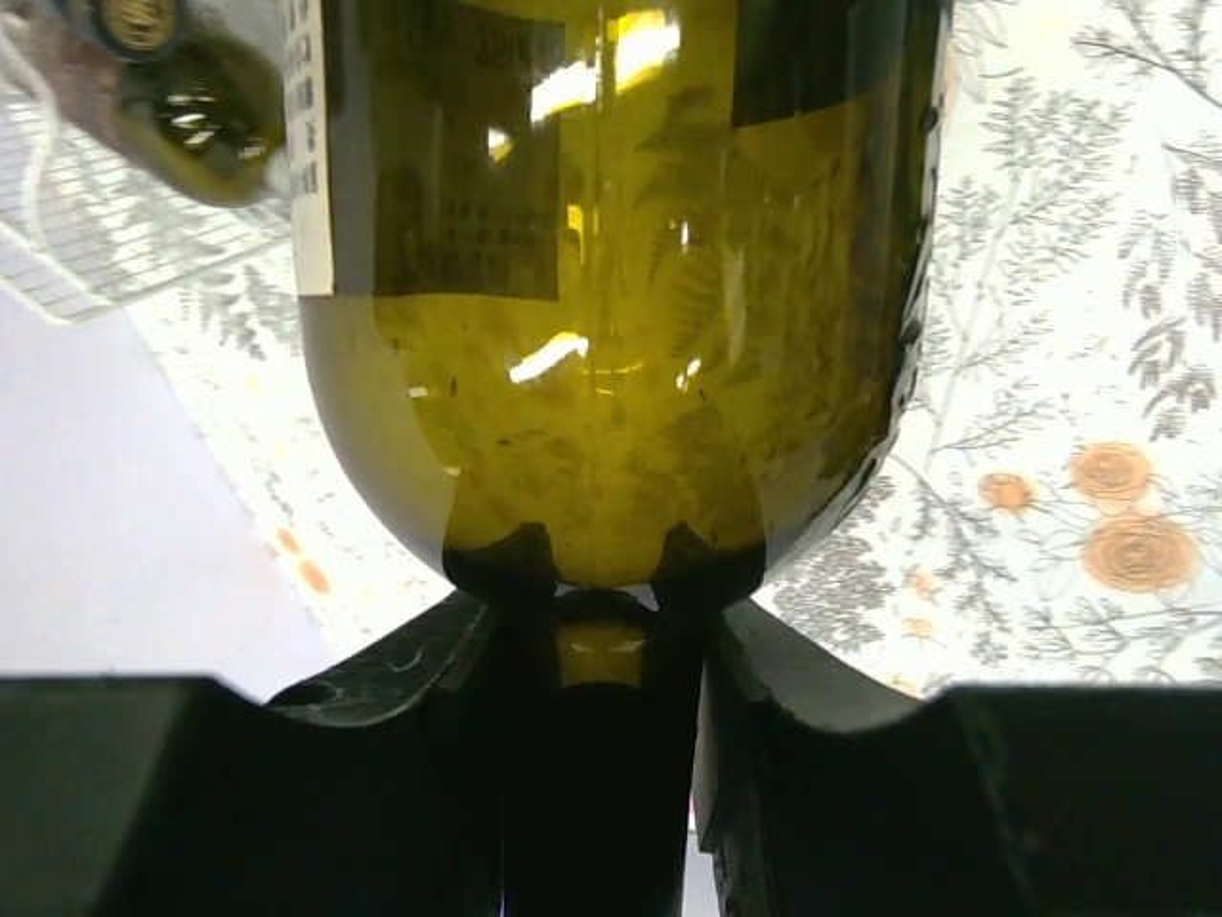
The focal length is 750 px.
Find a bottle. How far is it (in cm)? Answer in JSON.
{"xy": [613, 237], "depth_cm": 7.0}
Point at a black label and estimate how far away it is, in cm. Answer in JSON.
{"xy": [808, 56], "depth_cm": 6.9}
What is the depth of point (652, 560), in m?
0.083
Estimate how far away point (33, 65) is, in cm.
31.7
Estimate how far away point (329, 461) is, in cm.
56.2
